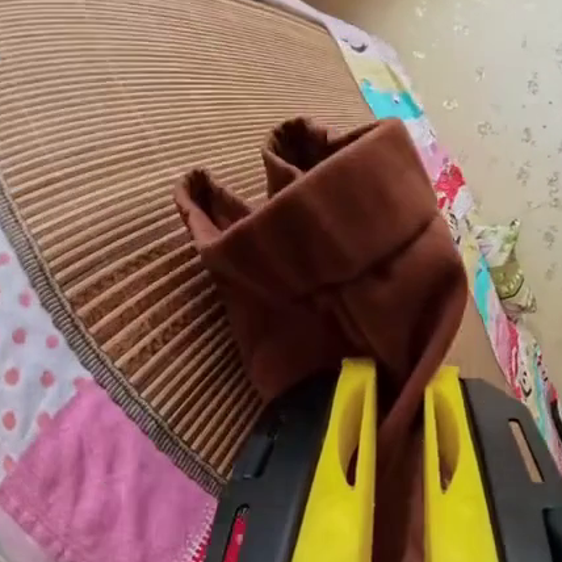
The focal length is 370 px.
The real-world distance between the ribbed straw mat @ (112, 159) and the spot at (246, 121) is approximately 22 cm.
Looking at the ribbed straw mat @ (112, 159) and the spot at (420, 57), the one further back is the spot at (420, 57).
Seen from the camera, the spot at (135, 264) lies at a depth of 29 cm.
